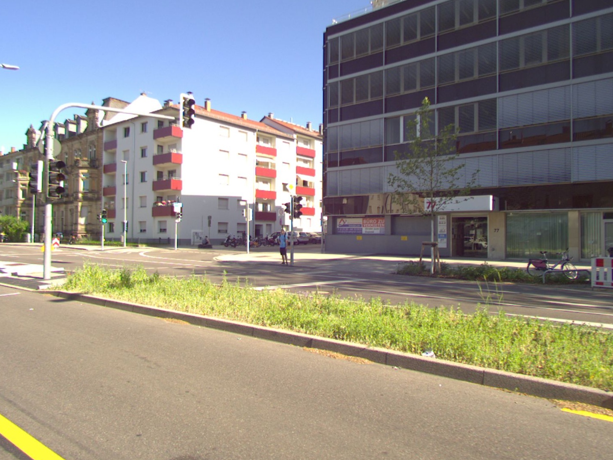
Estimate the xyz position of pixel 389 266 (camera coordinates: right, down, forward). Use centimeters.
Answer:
(415, 179, 2156)

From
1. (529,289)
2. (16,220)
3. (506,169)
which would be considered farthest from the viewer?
(16,220)

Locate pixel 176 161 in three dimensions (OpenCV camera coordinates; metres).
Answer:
(-13.72, -7.08, 44.48)

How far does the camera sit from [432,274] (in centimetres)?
1761

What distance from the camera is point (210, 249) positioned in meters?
40.1

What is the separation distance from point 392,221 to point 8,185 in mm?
66017

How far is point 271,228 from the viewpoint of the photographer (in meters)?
55.6

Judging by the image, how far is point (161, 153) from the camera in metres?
47.2

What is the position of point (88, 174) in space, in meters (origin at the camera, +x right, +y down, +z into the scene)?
(-27.32, -6.73, 52.29)

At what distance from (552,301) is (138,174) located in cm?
4529

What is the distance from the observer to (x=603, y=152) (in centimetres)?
2223

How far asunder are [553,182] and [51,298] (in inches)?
945

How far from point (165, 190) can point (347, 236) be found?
2213cm

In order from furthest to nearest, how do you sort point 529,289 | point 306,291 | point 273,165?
point 273,165 > point 529,289 > point 306,291

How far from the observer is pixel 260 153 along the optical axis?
53.6 meters

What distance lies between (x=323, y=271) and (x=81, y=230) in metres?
43.5

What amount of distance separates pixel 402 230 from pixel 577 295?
57.2ft

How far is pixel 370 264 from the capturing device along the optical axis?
23188 millimetres

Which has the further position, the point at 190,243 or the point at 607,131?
the point at 190,243

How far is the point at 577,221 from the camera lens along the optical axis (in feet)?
77.0

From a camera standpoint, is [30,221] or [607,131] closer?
[607,131]

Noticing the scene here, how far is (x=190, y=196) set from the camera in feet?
151

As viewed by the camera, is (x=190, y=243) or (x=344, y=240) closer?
(x=344, y=240)
